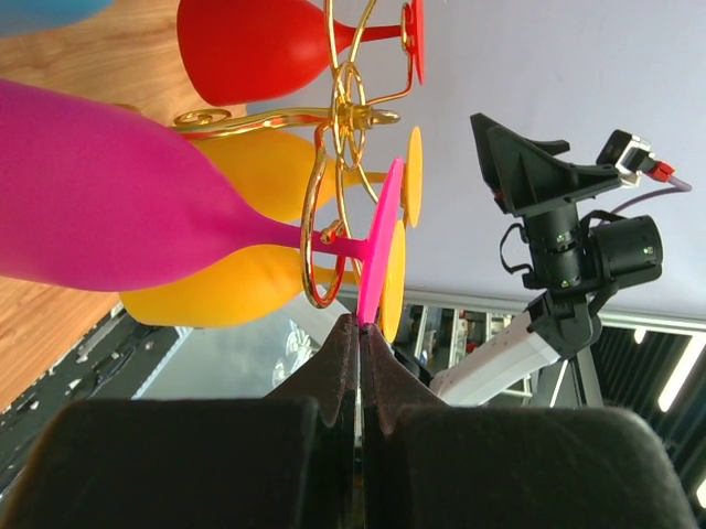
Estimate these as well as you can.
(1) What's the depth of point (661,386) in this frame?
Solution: Around 326.5 cm.
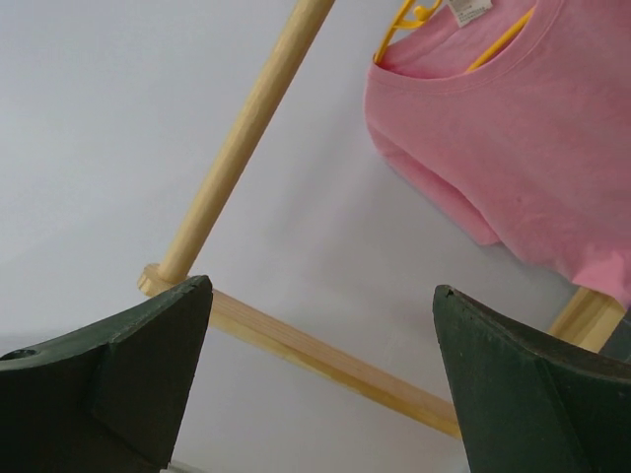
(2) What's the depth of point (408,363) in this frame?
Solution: Around 61.2 cm.
